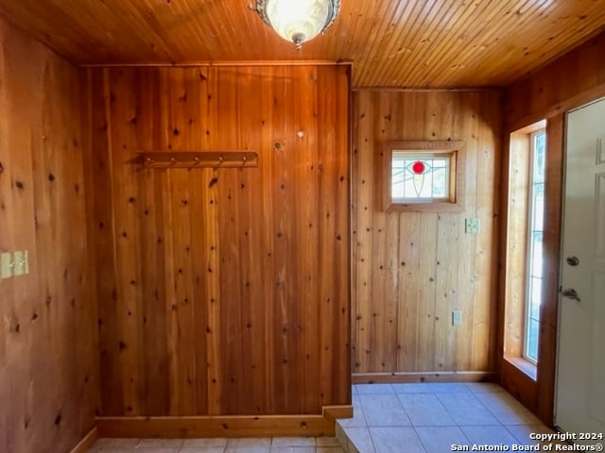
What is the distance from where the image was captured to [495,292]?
2553mm

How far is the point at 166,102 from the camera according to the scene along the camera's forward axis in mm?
2039

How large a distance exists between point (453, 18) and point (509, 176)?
4.66 feet

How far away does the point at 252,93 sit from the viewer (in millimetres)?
2041

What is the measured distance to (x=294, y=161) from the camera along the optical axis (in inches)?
81.0

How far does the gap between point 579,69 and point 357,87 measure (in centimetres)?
139

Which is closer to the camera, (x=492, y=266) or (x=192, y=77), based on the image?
(x=192, y=77)

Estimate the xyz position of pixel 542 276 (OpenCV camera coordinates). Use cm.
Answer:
(168, 35, 211)

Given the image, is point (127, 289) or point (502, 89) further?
point (502, 89)

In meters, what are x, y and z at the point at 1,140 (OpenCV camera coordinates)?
(-1.47, -0.42, 1.47)

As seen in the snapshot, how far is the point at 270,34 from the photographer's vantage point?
169 centimetres

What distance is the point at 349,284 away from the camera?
2.09m

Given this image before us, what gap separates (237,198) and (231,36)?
3.15ft

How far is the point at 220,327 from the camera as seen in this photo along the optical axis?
2.10 m

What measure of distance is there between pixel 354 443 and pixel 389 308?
1.04m

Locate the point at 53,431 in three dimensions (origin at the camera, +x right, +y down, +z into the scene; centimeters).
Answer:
(-143, 118, 173)

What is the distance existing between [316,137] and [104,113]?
4.73 ft

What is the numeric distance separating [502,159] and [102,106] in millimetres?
3064

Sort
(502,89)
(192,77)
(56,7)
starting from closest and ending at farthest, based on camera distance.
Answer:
1. (56,7)
2. (192,77)
3. (502,89)

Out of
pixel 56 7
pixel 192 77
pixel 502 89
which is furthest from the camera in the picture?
pixel 502 89

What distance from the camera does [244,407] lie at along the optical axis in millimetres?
2109

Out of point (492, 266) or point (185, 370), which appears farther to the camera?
point (492, 266)

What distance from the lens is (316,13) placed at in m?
1.17
